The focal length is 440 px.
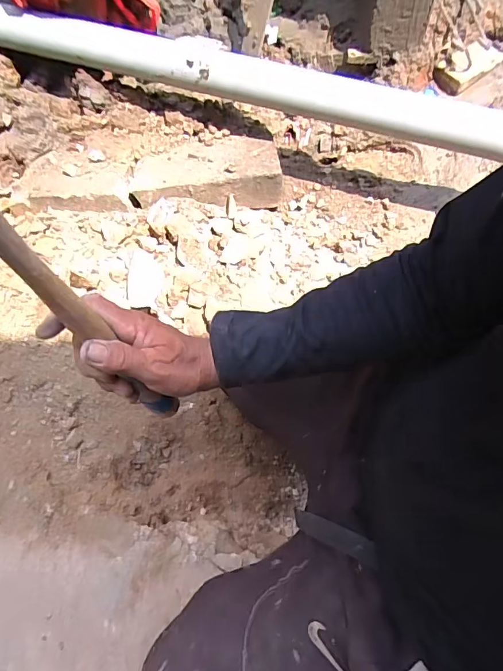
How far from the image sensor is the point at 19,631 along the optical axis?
1.973 ft

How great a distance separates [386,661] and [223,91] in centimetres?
100.5

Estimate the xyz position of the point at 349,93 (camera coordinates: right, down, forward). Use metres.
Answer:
(0.196, -0.483, 0.880)

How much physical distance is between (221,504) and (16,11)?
1116 millimetres

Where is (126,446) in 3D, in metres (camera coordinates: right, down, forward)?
(-0.225, 0.198, 0.788)

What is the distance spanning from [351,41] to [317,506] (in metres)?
1.17

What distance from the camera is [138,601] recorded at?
0.61m

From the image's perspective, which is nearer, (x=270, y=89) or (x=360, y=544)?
(x=360, y=544)

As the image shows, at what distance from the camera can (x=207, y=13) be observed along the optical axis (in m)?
1.18

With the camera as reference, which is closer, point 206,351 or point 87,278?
point 206,351

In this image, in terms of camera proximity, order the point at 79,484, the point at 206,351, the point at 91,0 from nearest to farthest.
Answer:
the point at 206,351 → the point at 79,484 → the point at 91,0

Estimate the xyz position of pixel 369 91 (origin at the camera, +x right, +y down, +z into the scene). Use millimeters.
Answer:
(235, -486, 874)

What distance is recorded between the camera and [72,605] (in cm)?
61.4

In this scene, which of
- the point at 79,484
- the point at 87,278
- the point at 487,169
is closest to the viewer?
the point at 79,484

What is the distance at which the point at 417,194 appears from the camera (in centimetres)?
107.8

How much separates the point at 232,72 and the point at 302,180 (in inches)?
11.55

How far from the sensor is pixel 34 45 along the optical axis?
1.00 m

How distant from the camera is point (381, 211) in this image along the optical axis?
1051 millimetres

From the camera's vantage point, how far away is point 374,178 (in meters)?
1.08

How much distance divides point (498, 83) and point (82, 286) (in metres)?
1.21

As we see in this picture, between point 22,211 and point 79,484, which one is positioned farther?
point 22,211

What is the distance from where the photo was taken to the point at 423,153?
1.11m

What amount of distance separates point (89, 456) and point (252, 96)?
787 millimetres
